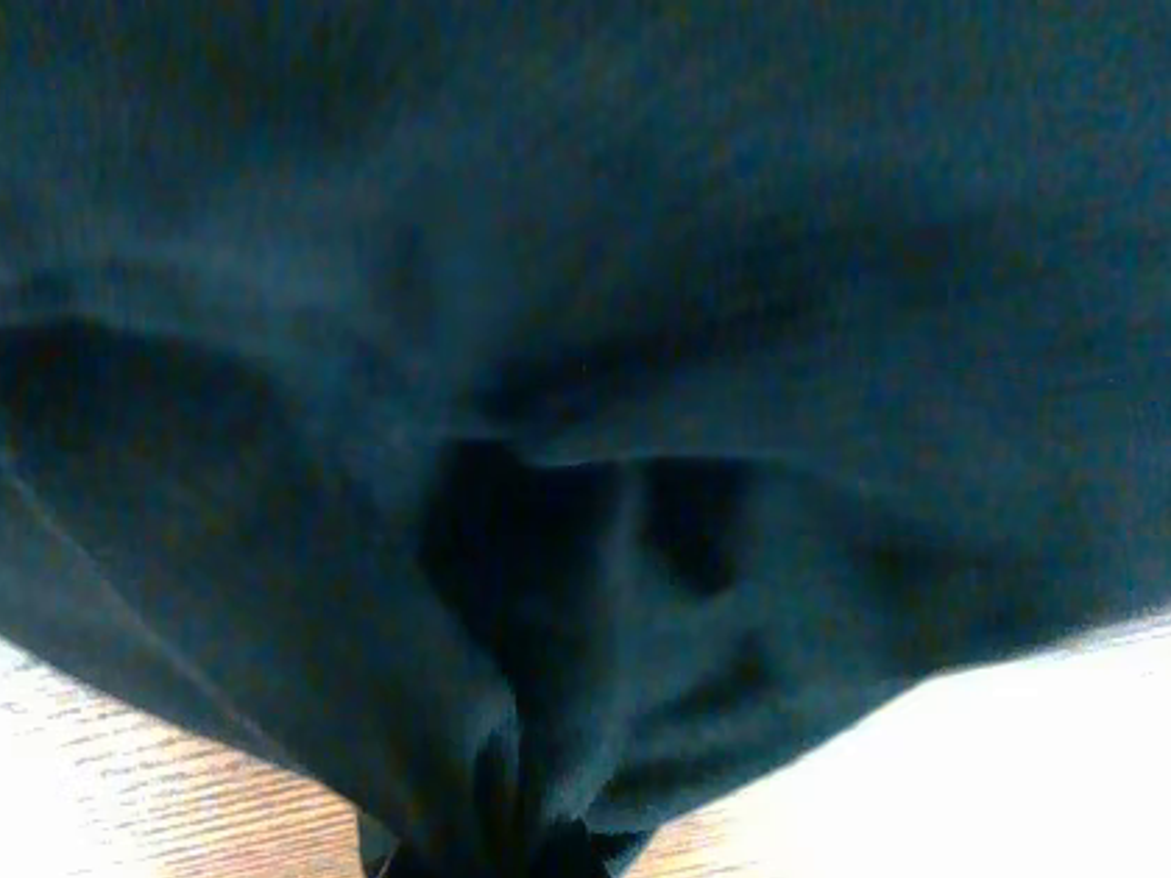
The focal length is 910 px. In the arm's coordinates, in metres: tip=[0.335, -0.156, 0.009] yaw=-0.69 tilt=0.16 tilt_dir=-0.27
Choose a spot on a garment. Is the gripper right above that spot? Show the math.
Garment: at (522, 386)
Going straight down, the gripper lands at: (473, 709)
Offset right in the picture ≈ 0.005 m
Offset up in the picture ≈ 0.042 m
Picture right, in the arm's axes = (cos(yaw), sin(yaw)) = (cos(-0.69), sin(-0.69)) = (0.771, -0.637)
Picture up, in the arm's axes = (-sin(yaw), cos(yaw)) = (0.637, 0.771)
Move = offset right * picture right + offset up * picture up = 0.005 * (0.771, -0.637) + 0.042 * (0.637, 0.771) = (0.031, 0.029) m
New position = tip + move = (0.335, -0.156) + (0.031, 0.029) = (0.366, -0.127) m
Distance to move = sqrt(0.031^2 + 0.029^2) = 0.042 m
Lined up (within 0.02 m)? 0.042 >= 0.02, so no
